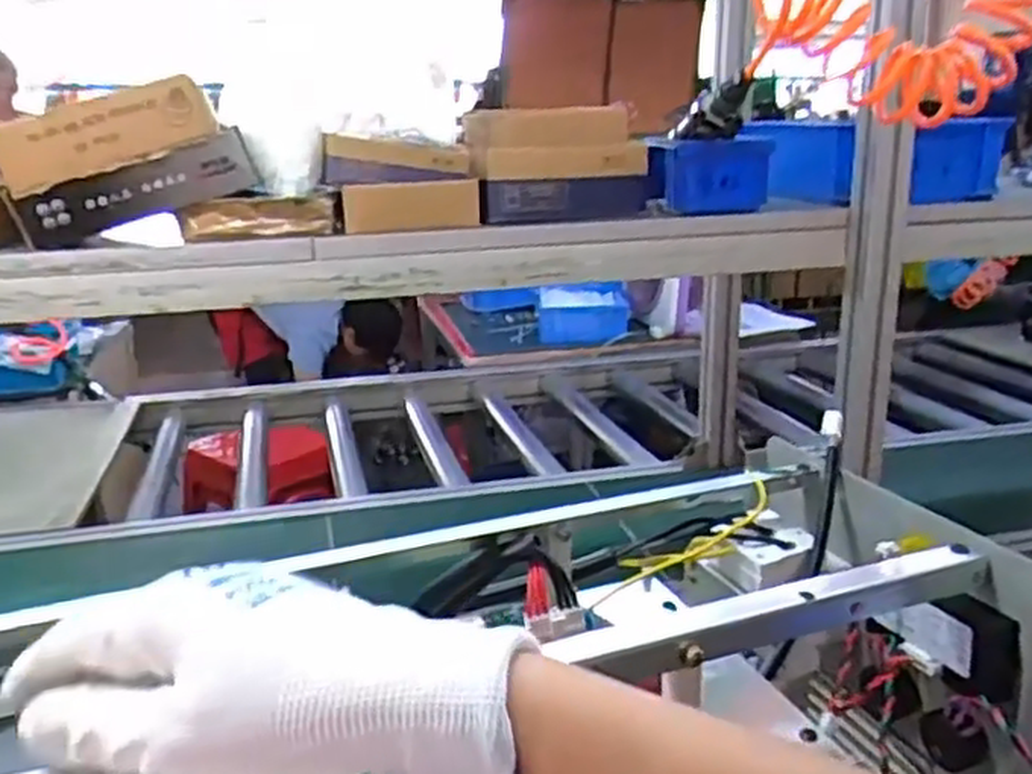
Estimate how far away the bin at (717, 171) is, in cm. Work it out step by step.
Opposite edges: (648, 176), (769, 173)
True size: about 12.5 cm
Apparent size = sqrt((769 - 648)^2 + (176 - 173)^2) = 121 px
Focal length: about 920 px
Distance from the camera = focal length * true size / apparent size = 920 * 12.5 / 121 = 95.0 cm
